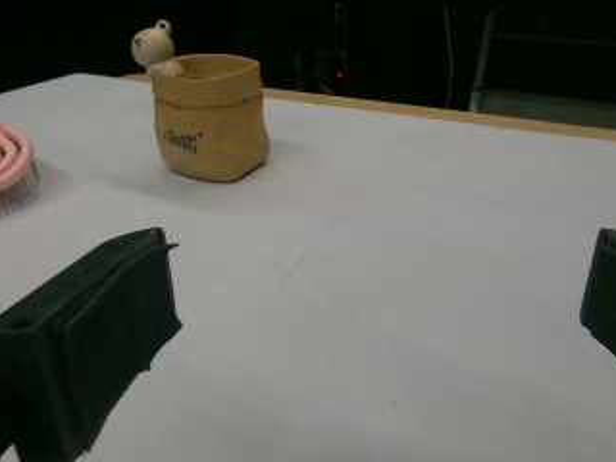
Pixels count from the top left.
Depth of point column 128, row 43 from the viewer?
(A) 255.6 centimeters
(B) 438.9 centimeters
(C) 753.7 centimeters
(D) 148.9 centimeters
D
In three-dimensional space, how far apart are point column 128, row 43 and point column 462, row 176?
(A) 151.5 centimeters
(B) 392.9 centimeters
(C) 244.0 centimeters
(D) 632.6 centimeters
A
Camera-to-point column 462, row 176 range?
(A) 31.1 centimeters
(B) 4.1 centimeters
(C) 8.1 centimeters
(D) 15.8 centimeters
A
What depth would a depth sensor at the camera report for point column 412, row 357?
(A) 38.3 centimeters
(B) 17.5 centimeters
B
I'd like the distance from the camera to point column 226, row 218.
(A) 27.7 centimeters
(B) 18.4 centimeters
A
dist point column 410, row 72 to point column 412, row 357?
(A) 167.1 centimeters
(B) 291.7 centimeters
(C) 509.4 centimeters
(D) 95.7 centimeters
A
